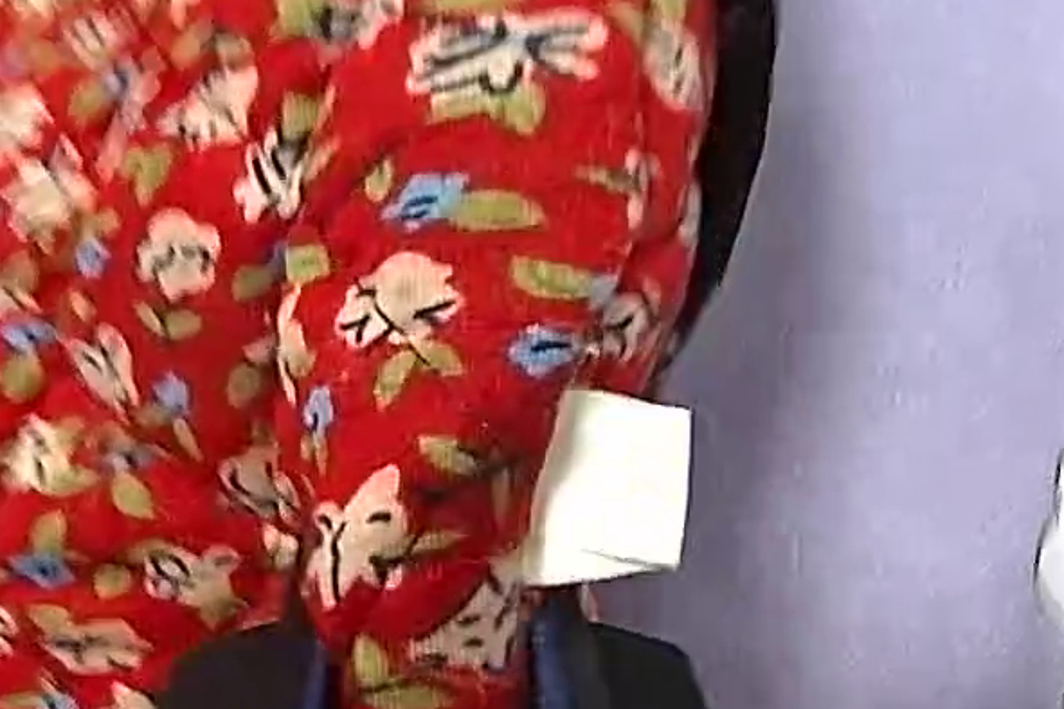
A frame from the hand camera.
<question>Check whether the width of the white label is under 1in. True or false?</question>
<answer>True.</answer>
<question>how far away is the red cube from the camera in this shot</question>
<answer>This image doesn't seem to have a red cube in it.</answer>
